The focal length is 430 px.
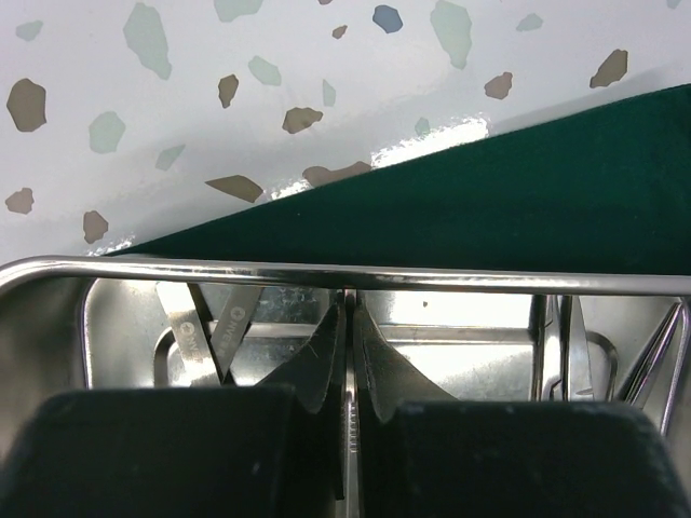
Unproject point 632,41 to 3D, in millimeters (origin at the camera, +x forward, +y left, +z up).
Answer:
(140, -93, 75)

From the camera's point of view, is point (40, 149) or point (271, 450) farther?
point (40, 149)

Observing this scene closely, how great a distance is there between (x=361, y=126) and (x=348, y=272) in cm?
5.6

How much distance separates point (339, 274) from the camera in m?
0.113

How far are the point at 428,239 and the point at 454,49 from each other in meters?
0.063

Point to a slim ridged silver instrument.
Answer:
[350,432]

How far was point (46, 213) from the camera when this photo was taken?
0.463 feet

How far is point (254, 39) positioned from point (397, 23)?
0.046 meters

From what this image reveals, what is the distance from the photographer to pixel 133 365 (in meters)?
0.155

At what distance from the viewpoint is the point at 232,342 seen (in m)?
0.153

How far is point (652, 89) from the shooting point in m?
0.144

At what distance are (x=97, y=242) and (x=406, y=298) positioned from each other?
0.109 meters

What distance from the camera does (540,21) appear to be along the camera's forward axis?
0.450ft

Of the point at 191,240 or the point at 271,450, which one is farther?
the point at 191,240

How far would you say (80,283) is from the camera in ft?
0.477

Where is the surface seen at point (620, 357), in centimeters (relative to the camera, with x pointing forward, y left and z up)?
(16.4, -10.4, -3.6)

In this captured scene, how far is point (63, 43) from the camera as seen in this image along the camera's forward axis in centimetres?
13.1
